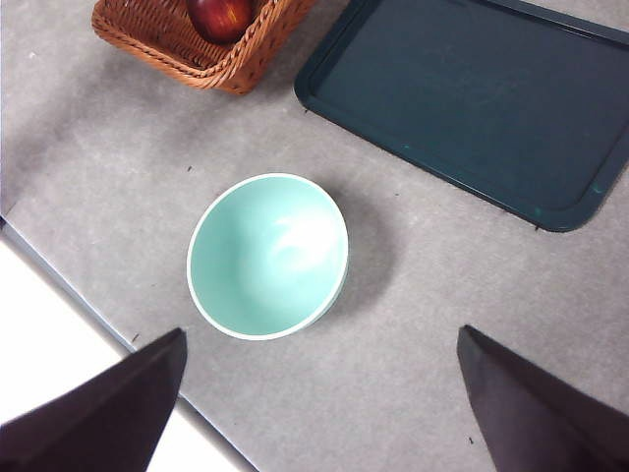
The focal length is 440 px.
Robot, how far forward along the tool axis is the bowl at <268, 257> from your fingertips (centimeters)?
Approximately 23.0 cm
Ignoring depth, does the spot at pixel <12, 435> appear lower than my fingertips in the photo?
Yes
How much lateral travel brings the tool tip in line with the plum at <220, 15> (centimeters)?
9.3 cm left
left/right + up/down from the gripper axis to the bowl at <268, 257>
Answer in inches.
1.8 in left, then 3.1 in down
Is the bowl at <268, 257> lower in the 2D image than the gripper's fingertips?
No
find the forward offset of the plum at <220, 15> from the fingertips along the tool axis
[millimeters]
Approximately 348 mm
